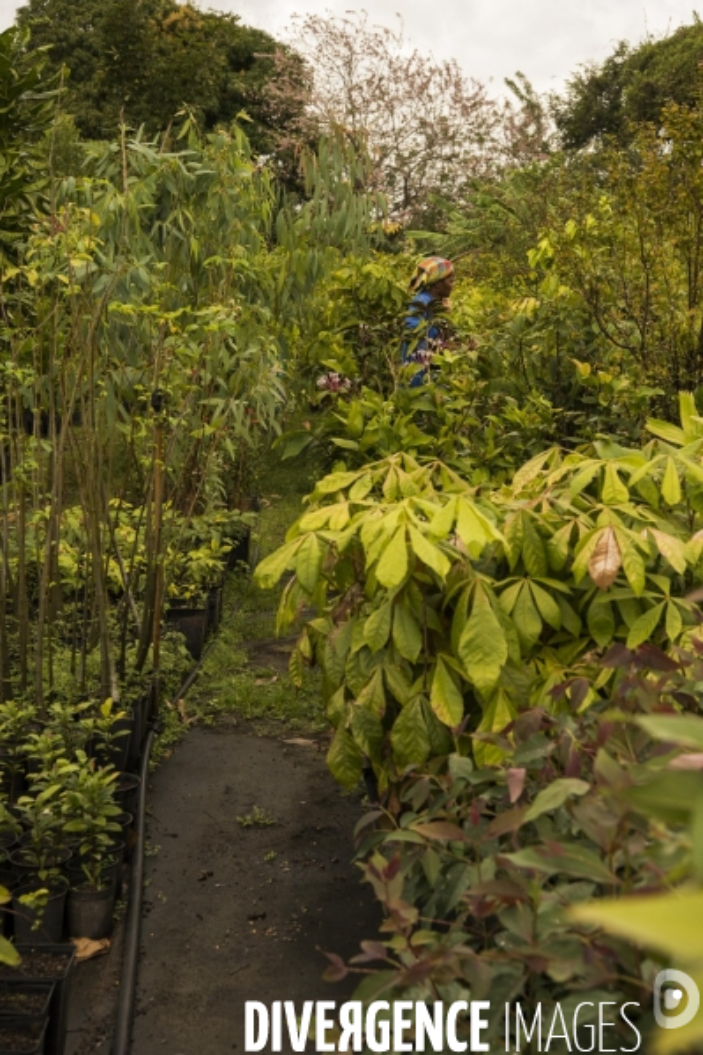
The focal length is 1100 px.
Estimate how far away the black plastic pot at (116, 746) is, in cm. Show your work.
Endpoints: (128, 715), (117, 770)
Physical size ~ 19.4 cm
Size in pixels = sqrt((128 - 117)**2 + (770 - 715)**2) = 56 px
Distance from the camera = focal length * physical size / size in pixels = 1100 * 19.4 / 56 = 381.1 cm
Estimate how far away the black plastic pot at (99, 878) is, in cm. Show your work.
Endpoints: (66, 872), (120, 872)
Physical size ~ 14.6 cm
Size in pixels = 120 - 66 = 54 px
Distance from the camera = focal length * physical size / size in pixels = 1100 * 14.6 / 54 = 297.4 cm
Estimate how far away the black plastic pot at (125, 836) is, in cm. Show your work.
Endpoints: (126, 811), (125, 860)
Physical size ~ 14.8 cm
Size in pixels = sqrt((126 - 125)**2 + (860 - 811)**2) = 49 px
Distance from the camera = focal length * physical size / size in pixels = 1100 * 14.8 / 49 = 332.2 cm
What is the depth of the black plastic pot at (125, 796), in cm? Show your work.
Endpoints: (129, 773), (124, 812)
Physical size ~ 12.6 cm
Size in pixels = sqrt((129 - 124)**2 + (812 - 773)**2) = 39 px
Distance from the camera = focal length * physical size / size in pixels = 1100 * 12.6 / 39 = 355.4 cm
